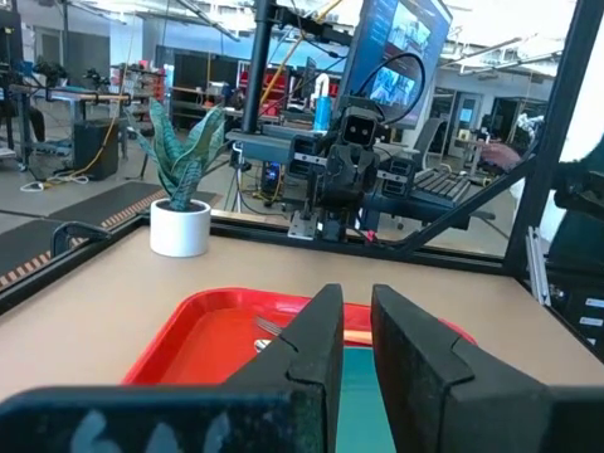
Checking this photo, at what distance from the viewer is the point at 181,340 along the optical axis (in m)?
0.47

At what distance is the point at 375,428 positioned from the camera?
0.38m

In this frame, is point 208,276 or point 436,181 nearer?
point 208,276

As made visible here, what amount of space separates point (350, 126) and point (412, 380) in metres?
0.60

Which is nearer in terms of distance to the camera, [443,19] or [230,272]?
[230,272]

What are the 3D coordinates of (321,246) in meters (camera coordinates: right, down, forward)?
(0.042, 0.042, 0.869)

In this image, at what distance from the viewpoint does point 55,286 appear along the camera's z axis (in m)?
0.59

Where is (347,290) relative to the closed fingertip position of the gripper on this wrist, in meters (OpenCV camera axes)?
(0.064, 0.088, 0.585)

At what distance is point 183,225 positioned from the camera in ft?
2.42

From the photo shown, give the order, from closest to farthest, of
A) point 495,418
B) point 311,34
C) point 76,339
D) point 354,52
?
point 495,418 → point 76,339 → point 354,52 → point 311,34

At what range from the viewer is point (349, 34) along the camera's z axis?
1.41 m

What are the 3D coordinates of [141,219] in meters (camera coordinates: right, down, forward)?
(-0.343, -0.014, 0.888)

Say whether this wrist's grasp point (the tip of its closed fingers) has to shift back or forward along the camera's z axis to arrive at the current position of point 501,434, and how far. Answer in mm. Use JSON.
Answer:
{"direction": "back", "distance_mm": 65}

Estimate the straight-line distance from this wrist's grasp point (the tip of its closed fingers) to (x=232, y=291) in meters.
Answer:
0.47

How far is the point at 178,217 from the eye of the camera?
28.84 inches

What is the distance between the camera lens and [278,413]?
0.04 meters

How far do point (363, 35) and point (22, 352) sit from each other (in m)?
1.02

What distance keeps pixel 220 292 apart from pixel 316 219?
38.5 cm

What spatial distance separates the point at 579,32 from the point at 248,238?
2.298ft

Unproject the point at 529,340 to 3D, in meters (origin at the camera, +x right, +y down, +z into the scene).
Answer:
(0.344, 0.173, 0.596)

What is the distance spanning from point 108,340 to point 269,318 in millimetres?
193

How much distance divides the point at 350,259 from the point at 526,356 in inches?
14.80

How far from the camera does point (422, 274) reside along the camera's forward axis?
79.9 cm

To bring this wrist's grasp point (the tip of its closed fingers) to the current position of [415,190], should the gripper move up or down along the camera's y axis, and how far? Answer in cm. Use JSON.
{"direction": "up", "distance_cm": 12.6}

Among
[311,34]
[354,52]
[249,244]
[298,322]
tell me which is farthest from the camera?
[311,34]

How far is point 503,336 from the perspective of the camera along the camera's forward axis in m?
0.60

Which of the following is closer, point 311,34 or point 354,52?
point 354,52
